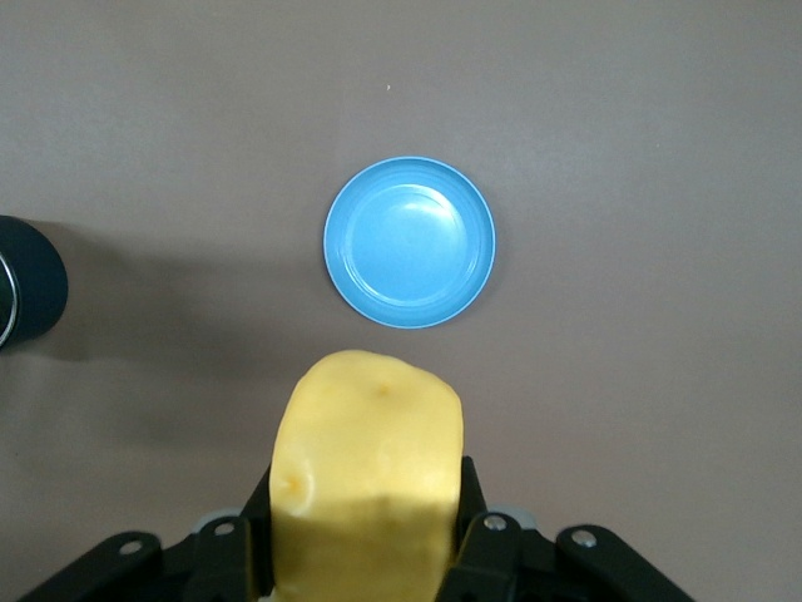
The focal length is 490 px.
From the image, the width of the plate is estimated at 19.6 cm.
